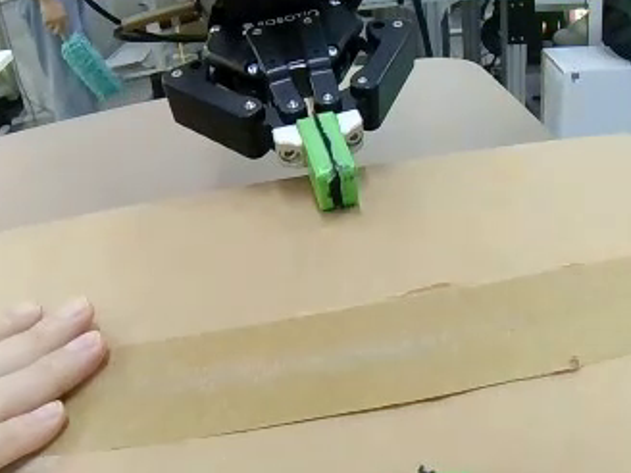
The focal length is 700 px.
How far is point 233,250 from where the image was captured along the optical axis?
0.28 metres

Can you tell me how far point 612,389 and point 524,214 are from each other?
10.2 centimetres

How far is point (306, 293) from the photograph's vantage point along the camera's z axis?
24.6 centimetres

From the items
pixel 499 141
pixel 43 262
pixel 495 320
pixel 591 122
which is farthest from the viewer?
pixel 591 122

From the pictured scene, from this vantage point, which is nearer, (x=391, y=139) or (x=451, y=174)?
(x=451, y=174)

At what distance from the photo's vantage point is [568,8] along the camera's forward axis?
2375 millimetres

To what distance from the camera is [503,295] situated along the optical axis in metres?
0.23

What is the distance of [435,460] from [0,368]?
145 millimetres

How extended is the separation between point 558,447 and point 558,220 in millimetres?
117

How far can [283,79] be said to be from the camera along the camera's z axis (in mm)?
311

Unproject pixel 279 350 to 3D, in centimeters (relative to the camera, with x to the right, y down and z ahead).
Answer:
(-1.2, 3.6, 22.1)

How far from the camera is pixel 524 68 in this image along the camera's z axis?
2208mm

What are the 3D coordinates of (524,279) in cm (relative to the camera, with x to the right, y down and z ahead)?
(7.3, 1.4, 23.7)

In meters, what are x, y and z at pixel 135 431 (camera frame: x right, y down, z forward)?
(-0.054, 0.057, 0.198)

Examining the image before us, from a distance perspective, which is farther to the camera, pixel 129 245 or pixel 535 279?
pixel 129 245

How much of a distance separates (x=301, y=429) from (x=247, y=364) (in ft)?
0.12

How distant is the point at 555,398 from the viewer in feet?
0.61

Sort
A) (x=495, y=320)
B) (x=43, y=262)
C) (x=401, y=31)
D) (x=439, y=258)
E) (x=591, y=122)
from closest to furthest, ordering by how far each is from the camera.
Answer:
(x=495, y=320) → (x=439, y=258) → (x=43, y=262) → (x=401, y=31) → (x=591, y=122)

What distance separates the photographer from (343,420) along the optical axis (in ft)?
0.63

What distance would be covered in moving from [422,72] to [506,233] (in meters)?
0.52

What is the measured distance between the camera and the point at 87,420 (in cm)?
20.5

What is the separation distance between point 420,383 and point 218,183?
398 mm
